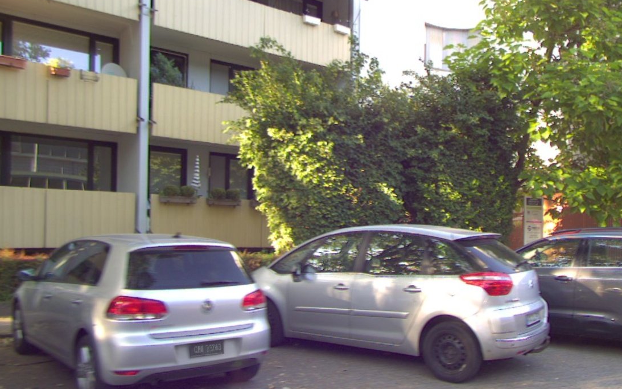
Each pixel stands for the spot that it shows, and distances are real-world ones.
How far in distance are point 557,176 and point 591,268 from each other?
5.41 m

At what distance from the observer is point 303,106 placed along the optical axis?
11.5 m

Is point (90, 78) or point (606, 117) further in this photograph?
point (90, 78)

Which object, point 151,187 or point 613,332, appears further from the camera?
point 151,187

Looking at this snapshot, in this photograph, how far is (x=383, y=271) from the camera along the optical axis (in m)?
6.53

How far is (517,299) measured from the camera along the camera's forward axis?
5.97 meters

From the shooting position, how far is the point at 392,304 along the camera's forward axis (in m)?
6.40

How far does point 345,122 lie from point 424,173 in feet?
7.35

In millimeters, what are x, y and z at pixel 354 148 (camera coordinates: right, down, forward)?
(930, -922, 11857)

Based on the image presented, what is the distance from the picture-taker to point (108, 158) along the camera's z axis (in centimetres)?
1584

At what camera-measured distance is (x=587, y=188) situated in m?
12.0

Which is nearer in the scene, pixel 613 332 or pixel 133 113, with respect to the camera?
pixel 613 332

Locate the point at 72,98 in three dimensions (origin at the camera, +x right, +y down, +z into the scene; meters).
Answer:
(-5.59, -2.16, 13.50)

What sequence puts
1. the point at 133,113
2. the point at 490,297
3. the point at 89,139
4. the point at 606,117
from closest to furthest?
the point at 490,297 < the point at 606,117 < the point at 133,113 < the point at 89,139

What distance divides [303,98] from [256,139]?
1290 millimetres

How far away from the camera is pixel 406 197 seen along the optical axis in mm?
13303

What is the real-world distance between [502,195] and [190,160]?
9.04 metres

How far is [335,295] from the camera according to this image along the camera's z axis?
271 inches

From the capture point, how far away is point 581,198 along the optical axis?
12.2 m

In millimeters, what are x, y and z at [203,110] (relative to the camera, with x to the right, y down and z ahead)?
(-2901, -2163, 15425)

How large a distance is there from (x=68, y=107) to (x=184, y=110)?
2867 mm

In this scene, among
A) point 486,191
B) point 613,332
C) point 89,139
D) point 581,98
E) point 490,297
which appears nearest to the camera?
point 490,297

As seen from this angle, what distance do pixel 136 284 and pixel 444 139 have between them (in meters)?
9.33
